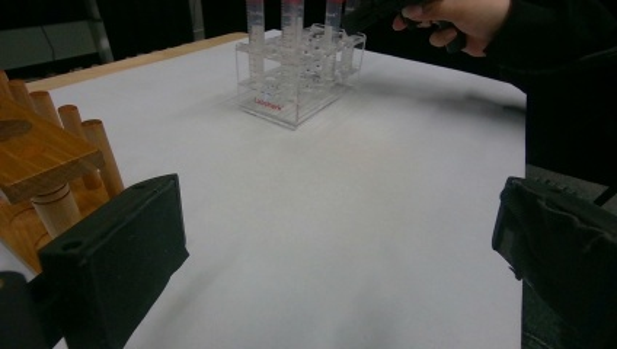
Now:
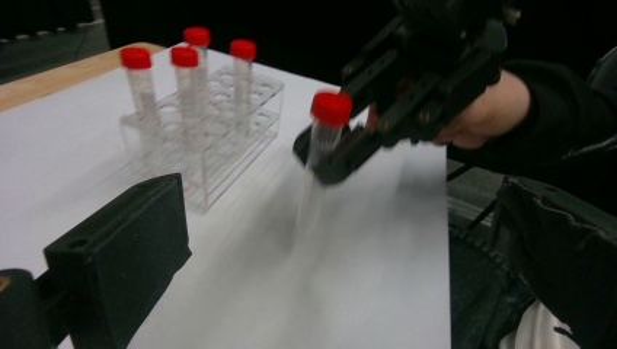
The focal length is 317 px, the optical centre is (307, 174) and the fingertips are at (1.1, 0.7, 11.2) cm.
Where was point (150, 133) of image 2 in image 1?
[257, 57]
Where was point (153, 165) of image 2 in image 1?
[256, 88]
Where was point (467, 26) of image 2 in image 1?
out of view
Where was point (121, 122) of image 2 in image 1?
[236, 47]
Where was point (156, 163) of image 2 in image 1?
[258, 88]
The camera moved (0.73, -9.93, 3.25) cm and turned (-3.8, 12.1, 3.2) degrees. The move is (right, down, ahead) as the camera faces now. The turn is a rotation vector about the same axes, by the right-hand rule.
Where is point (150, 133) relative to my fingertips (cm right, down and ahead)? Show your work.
Match in image 1: (257, 57)
Lens distortion: small
With the camera's turn undone = (257, 57) rotated by (3.8, -12.1, -3.2) degrees = (175, 30)
Parallax in y = 30 - 133 = -103 px
Pixels from centre = 30 - 174 = -144 px
Depth = (focal length * move down - pixels from centre * move ahead) / parallax = (317 * (-9.93) - (-144) * 3.25) / (-103) = (-3147.81 - (-468)) / (-103) = -2679.81 / (-103) = 26.0 cm
Right of the camera = (x - centre x) * depth / focal length = (150 - 307) * 26.0 / 317 = -12.9 cm
Down from the camera = (y - centre y) * depth / focal length = (133 - 174) * 26.0 / 317 = -3.4 cm
Offset = (right, down, depth) - fingertips = (-12.9, -3.4, 26.0) - (1.1, 0.7, 11.2) = (-14.0, -4.1, 14.8) cm
Between the fingers? no
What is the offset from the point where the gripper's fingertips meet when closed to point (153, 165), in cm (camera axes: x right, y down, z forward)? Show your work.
Match in image 1: (256, 88)
Lens distortion: small
With the camera's turn undone = (256, 88) rotated by (3.8, -12.1, -3.2) degrees = (176, 64)
Parallax in y = 64 - 165 = -101 px
Pixels from centre = 64 - 174 = -110 px
Depth = (focal length * move down - pixels from centre * move ahead) / parallax = (317 * (-9.93) - (-110) * 3.25) / (-101) = (-3147.81 - (-357.5)) / (-101) = -2790.31 / (-101) = 27.6 cm
Right of the camera = (x - centre x) * depth / focal length = (153 - 307) * 27.6 / 317 = -13.4 cm
Down from the camera = (y - centre y) * depth / focal length = (165 - 174) * 27.6 / 317 = -0.8 cm
Offset = (right, down, depth) - fingertips = (-13.4, -0.8, 27.6) - (1.1, 0.7, 11.2) = (-14.5, -1.5, 16.4) cm
Between the fingers? no
